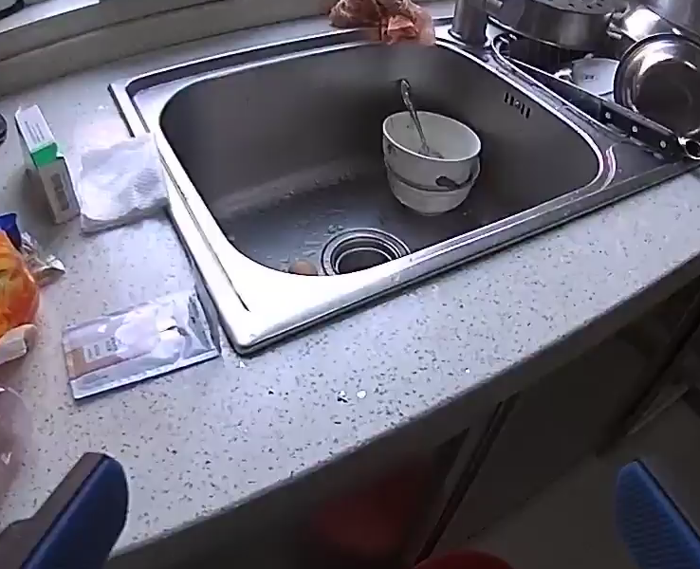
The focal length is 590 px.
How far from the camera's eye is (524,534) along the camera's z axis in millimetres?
1014

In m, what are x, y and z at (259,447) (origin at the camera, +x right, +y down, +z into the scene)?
(-0.050, 0.090, 0.310)

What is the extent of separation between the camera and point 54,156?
39.3 centimetres

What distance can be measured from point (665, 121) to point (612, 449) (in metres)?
0.813

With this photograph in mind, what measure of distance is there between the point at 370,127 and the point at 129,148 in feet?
1.273

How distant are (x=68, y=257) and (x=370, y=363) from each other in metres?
0.241

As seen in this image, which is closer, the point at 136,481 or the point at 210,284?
the point at 136,481

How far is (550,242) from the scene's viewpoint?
436 millimetres

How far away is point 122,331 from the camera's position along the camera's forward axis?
0.353 meters

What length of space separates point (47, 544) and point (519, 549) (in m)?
1.087

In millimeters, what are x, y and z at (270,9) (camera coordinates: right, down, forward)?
(-105, -359, 694)

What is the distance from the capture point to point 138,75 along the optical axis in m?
0.587

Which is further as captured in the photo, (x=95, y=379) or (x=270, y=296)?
(x=270, y=296)

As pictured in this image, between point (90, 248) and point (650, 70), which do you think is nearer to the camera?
point (90, 248)

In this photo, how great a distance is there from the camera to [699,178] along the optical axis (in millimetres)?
523

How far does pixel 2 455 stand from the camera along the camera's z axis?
0.272 m

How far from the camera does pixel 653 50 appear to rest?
0.576 meters
